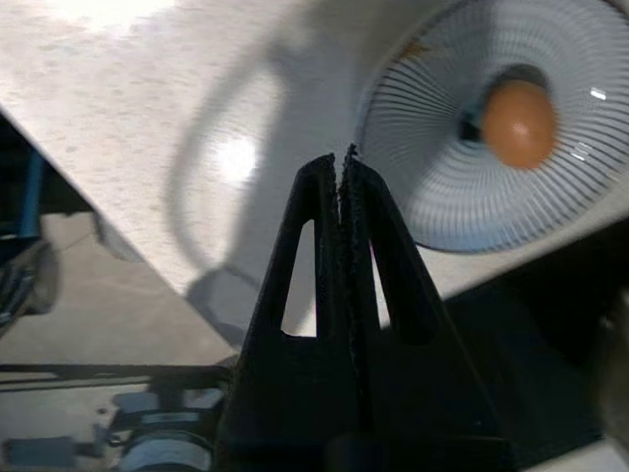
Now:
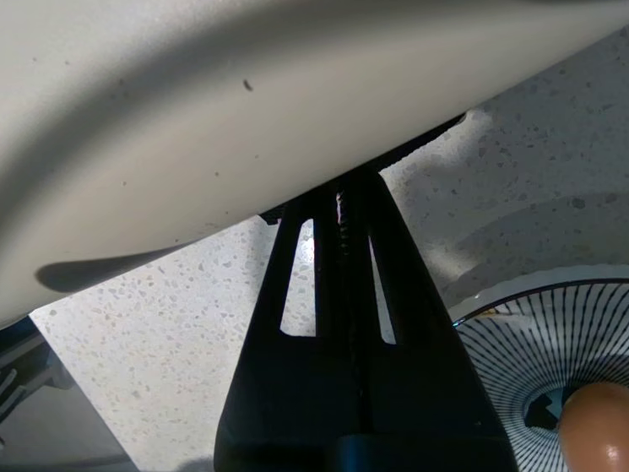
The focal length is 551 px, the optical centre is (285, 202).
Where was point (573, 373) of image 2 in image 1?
[480, 86]
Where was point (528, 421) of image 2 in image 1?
[460, 136]
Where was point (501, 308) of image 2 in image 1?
[424, 42]
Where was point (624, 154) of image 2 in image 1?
out of view
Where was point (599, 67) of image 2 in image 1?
out of view
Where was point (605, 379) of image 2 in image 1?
[504, 84]
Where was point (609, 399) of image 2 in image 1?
[508, 92]
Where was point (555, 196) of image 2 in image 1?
out of view
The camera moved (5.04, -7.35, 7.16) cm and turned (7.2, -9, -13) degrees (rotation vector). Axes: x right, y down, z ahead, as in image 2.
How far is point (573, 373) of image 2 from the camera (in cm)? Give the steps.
Same point in image 1: (480, 86)
Lens distortion: small
Without the rotation = (480, 86) rotated by (-7.2, 9, 13) degrees = (595, 210)
Shift in y = 210 − 373 = -163 px
Pixels from centre = 210 − 202 = 8 px
Depth = (focal length × move down − pixels from centre × move ahead) ÷ shift = (551 × (-7.35) − 8 × 7.16) ÷ (-163) = (-4049.85 − 57.28) ÷ (-163) = -4107.13 ÷ (-163) = 25.2 cm
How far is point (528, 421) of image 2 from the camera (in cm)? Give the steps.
Same point in image 1: (460, 136)
Lens distortion: small
Without the rotation = (460, 136) rotated by (-7.2, 9, 13) degrees = (563, 257)
Shift in y = 257 − 421 = -164 px
Pixels from centre = 257 − 202 = 55 px
Depth = (focal length × move down − pixels from centre × move ahead) ÷ shift = (551 × (-7.35) − 55 × 7.16) ÷ (-164) = (-4049.85 − 393.8) ÷ (-164) = -4443.65 ÷ (-164) = 27.1 cm
